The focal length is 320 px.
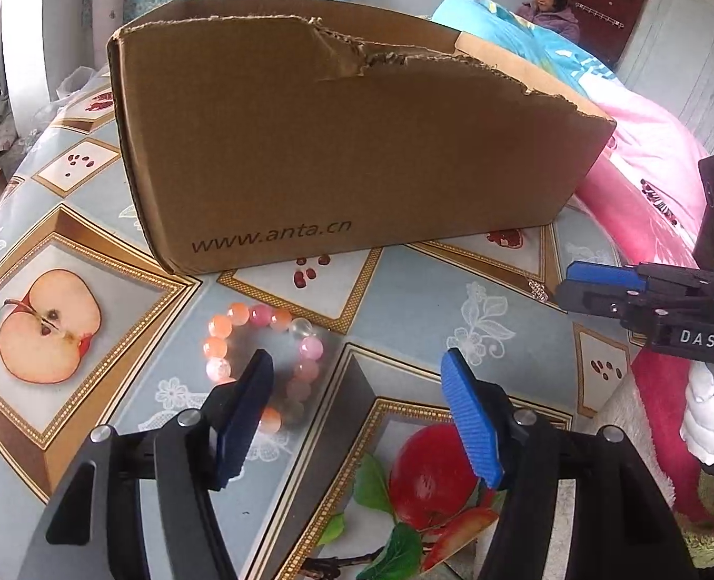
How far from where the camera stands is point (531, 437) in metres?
0.066

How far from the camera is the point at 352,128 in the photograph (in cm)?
11.0

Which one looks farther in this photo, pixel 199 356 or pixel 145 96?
pixel 199 356

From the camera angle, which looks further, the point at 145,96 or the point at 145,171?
the point at 145,171

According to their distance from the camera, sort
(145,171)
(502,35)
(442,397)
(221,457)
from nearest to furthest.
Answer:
(221,457), (145,171), (442,397), (502,35)

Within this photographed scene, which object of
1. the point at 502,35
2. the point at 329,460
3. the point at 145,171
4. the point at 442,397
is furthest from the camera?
the point at 502,35

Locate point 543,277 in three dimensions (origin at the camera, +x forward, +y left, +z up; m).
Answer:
(0.207, -0.135, 0.008)

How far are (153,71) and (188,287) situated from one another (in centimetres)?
10.2

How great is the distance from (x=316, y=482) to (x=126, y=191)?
0.664ft

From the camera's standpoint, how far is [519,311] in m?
0.180

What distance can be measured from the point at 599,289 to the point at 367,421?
0.146 metres

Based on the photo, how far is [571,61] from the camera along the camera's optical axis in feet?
1.607

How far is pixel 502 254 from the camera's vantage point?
0.210 metres

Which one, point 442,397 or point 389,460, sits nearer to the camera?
point 389,460

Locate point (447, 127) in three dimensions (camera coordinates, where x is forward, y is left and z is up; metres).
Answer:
(0.123, -0.039, 0.070)

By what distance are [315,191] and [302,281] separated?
0.047 metres

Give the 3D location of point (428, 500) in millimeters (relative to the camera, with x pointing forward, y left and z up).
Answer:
(108, -29, -85)

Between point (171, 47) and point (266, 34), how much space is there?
0.028 m

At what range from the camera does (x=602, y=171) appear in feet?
1.063

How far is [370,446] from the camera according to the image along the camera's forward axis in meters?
0.118

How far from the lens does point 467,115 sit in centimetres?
12.0

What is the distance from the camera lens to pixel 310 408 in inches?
4.84

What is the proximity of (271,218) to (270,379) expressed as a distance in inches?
2.65
